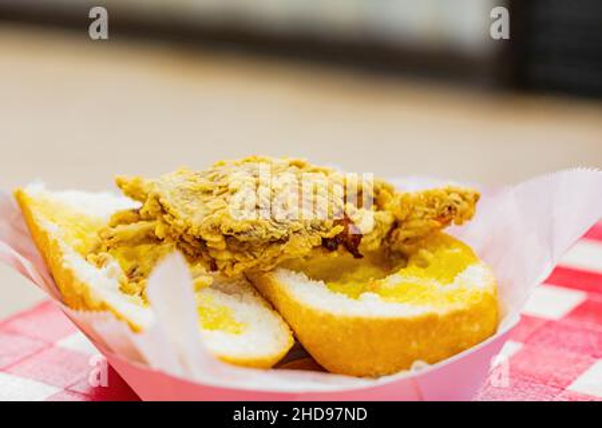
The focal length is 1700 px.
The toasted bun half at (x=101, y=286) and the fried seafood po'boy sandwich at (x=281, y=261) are 3 inches apart.
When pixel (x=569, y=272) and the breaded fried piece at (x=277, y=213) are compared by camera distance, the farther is pixel (x=569, y=272).
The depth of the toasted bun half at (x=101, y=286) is 25 inches.
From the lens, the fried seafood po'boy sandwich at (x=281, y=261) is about 26 inches away.
